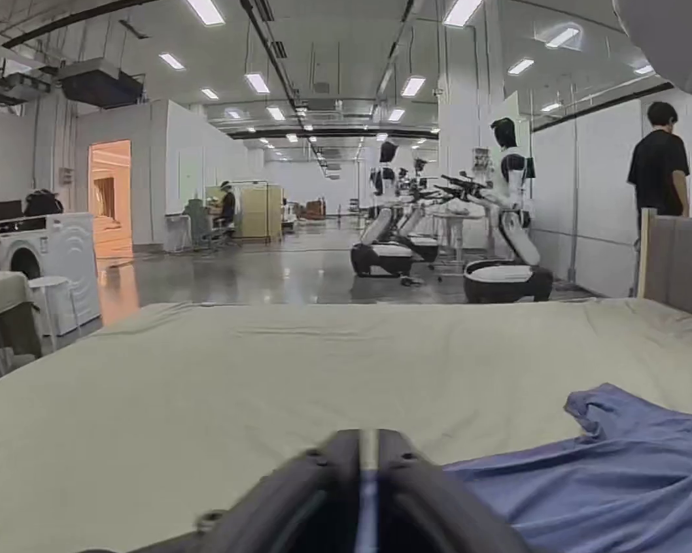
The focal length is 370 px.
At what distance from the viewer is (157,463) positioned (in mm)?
419

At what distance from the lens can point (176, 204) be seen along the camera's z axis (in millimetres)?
7198

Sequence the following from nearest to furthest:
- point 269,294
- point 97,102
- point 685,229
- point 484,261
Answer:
point 685,229
point 484,261
point 269,294
point 97,102

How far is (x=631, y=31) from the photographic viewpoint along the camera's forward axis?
3.530 feet

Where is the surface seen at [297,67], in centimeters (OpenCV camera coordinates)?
(-125.0, -515.9, 823.5)

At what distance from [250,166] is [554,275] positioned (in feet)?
22.52

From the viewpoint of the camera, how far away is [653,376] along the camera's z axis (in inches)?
22.71

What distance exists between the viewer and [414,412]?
22.08 inches

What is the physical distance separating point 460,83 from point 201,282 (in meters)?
5.45

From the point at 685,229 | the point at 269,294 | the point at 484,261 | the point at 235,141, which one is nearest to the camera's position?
the point at 685,229

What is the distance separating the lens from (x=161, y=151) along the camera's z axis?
662.1 centimetres

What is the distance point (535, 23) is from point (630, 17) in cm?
747.8

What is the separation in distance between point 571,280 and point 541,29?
6738 millimetres

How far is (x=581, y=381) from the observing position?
23.98 inches

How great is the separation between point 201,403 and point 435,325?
66.5 centimetres

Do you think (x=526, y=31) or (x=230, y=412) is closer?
(x=230, y=412)

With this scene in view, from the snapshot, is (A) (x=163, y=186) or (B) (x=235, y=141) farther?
(B) (x=235, y=141)

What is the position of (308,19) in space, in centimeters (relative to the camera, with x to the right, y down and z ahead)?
(-89.9, -559.4, 682.9)

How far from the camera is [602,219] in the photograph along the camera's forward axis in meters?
2.88

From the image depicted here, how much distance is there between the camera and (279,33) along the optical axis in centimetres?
742.9

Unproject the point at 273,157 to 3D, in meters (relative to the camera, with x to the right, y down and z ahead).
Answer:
(-1.697, -2.760, 8.252)

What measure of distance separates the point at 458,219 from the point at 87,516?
4.39 meters

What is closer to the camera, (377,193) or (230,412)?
(230,412)
